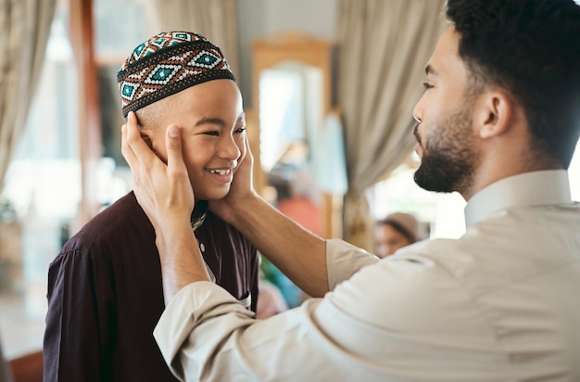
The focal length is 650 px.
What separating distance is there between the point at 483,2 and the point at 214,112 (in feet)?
1.94

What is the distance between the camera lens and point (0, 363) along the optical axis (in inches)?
37.7

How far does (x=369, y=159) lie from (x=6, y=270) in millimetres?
2628

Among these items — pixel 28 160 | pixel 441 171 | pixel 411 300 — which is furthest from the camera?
pixel 28 160

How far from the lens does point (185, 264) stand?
127cm

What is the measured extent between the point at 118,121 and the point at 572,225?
3657 mm

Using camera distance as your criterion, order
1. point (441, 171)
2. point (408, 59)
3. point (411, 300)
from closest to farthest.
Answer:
point (411, 300), point (441, 171), point (408, 59)

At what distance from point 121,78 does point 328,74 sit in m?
3.59

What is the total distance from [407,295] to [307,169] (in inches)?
155

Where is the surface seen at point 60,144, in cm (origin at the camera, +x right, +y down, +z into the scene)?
(-145, -30, 412)

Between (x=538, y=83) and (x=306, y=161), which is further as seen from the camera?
(x=306, y=161)

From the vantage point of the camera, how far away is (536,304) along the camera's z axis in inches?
44.1

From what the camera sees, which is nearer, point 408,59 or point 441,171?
point 441,171

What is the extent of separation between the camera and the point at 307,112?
5027 mm

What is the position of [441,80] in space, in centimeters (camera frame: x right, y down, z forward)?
(31, -22, 132)

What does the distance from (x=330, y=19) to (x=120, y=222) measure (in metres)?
3.99

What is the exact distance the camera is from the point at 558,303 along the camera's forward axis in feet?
3.71

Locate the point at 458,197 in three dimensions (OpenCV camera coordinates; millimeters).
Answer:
(1258, 52, 4879)

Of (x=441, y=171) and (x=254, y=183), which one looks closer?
(x=441, y=171)

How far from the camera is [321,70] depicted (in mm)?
4898

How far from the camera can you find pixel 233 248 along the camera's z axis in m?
1.61

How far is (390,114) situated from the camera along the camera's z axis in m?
4.95

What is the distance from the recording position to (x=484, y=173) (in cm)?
129
